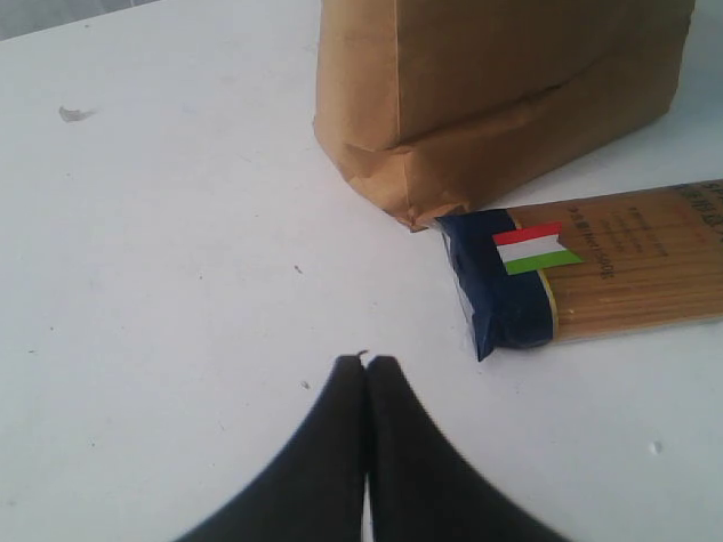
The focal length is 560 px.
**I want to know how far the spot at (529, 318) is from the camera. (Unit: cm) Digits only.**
26.2

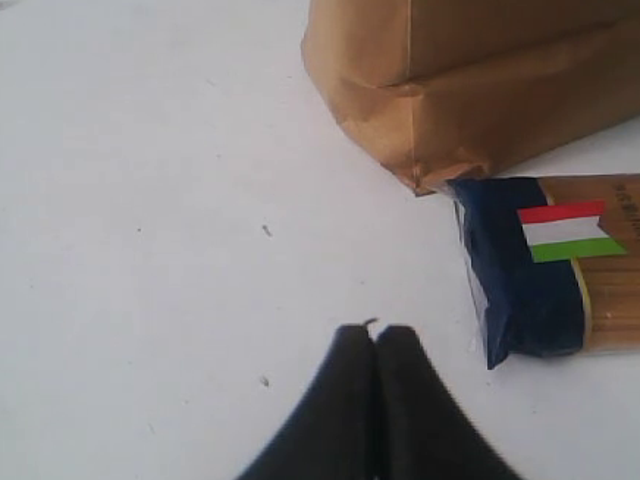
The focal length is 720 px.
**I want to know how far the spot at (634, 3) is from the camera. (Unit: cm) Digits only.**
30.3

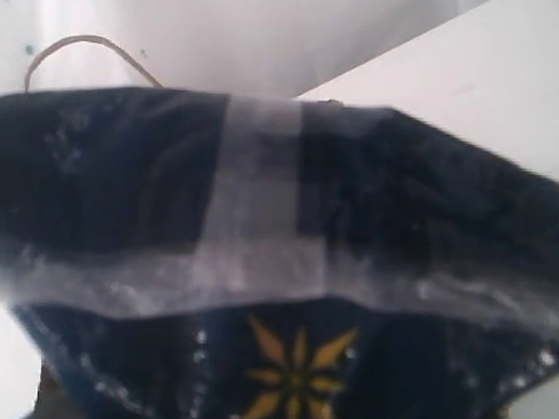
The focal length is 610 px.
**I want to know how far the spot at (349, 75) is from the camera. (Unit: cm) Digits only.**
80.4

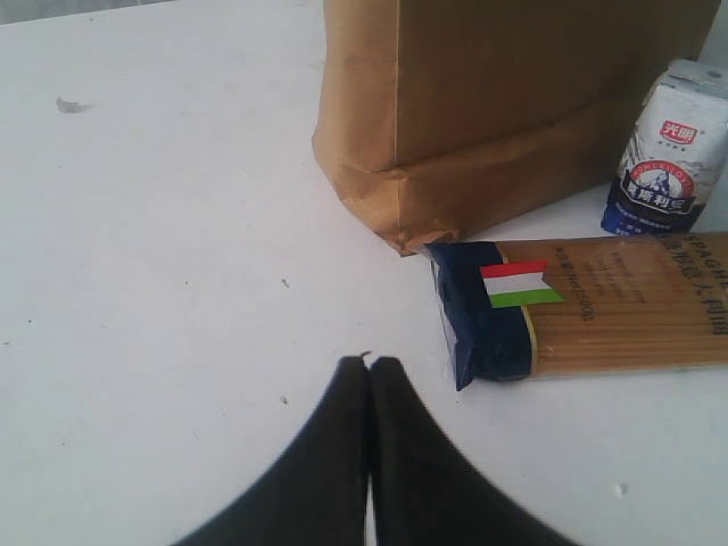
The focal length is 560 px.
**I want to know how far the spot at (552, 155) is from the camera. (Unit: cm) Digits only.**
33.7

